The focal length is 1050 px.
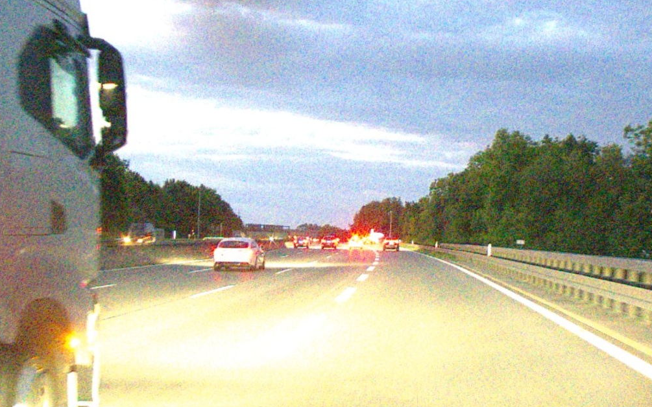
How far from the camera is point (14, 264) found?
634cm

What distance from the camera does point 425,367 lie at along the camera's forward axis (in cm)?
1261

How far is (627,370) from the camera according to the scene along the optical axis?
12.2 metres

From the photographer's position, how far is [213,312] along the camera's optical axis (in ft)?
71.0

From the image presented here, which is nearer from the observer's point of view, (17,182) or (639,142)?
(17,182)

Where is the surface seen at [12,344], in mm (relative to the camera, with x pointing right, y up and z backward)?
(-1787, -775, -6233)

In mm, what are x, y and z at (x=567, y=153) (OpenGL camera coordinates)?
(17853, 3532, -76198)

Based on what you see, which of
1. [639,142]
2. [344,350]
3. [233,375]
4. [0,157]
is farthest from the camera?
[639,142]

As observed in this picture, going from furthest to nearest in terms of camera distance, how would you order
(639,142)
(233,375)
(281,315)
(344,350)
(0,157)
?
(639,142) > (281,315) > (344,350) > (233,375) > (0,157)

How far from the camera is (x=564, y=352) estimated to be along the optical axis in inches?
558

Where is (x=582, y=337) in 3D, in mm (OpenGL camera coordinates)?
(4071, -2038, -16323)

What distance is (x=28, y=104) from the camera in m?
6.24

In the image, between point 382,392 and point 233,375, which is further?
point 233,375

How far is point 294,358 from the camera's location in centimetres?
1356

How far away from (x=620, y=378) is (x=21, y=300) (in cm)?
720

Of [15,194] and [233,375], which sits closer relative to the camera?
[15,194]

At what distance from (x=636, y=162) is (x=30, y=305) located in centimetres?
6575

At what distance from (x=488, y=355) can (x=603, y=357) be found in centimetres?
152

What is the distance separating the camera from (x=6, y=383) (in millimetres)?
6126

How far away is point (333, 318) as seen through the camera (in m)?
20.1

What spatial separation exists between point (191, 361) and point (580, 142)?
65263 mm

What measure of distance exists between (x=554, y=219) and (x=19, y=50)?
6979cm

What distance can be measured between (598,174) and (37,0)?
2826 inches
